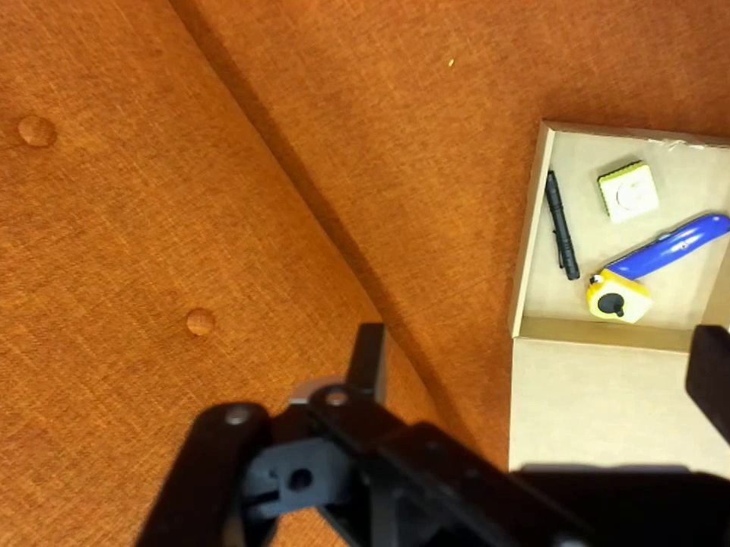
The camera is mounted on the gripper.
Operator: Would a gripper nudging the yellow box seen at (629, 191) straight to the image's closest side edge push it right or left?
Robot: right
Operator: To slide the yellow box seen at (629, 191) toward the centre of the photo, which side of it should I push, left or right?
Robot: right
